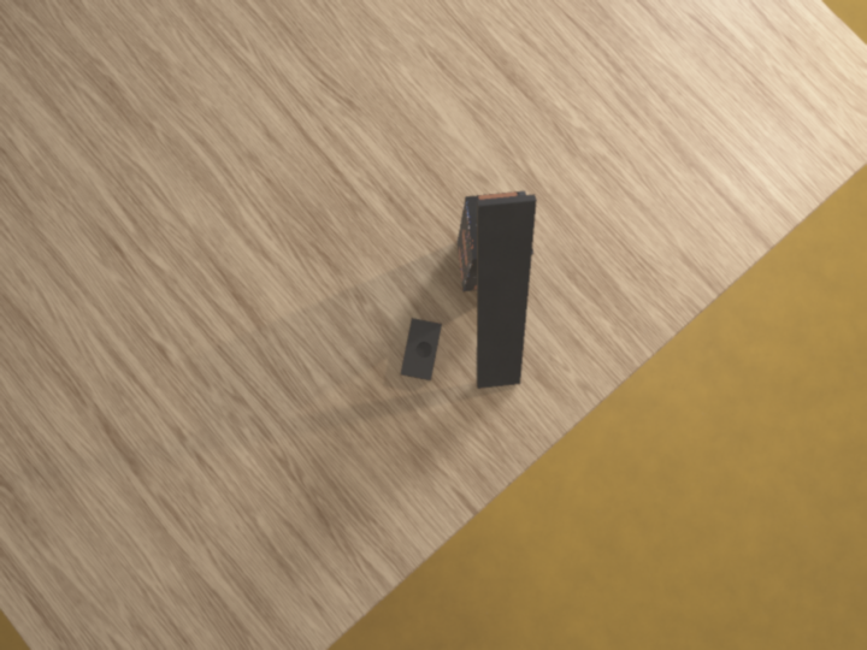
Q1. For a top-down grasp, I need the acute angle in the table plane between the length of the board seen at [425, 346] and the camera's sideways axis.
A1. Roughly 79°

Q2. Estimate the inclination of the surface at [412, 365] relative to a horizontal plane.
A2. Roughly 0°

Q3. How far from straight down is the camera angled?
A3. Roughly 8°

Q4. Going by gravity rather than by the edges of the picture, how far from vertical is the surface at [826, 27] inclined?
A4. Roughly 90°

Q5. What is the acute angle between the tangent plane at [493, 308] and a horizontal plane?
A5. Roughly 56°

